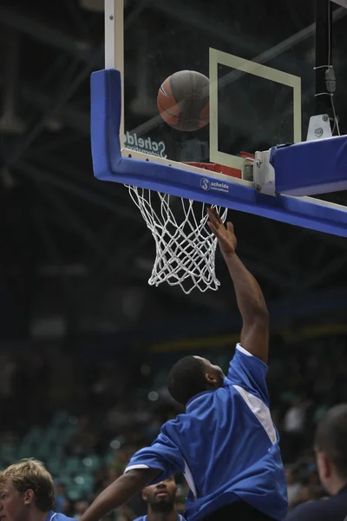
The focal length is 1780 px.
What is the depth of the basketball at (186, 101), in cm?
857.0
